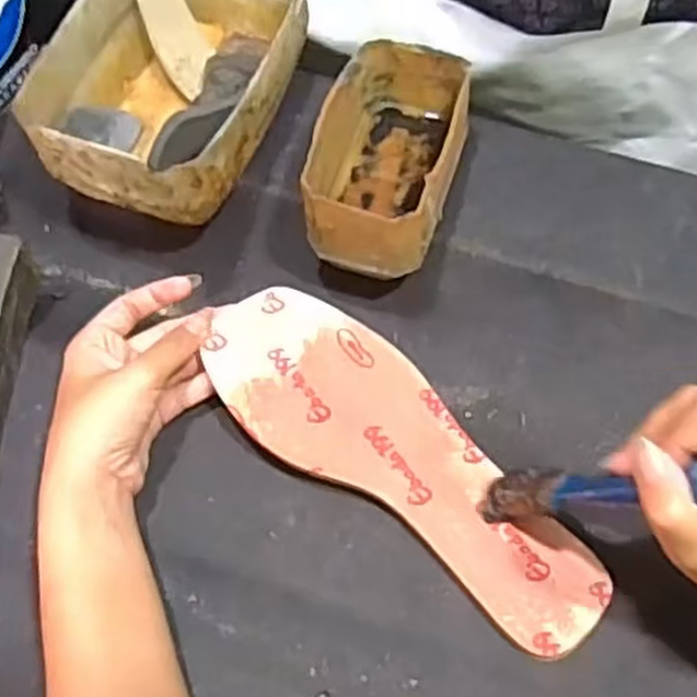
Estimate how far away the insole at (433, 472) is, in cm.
43.7
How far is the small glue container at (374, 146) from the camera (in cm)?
50.5
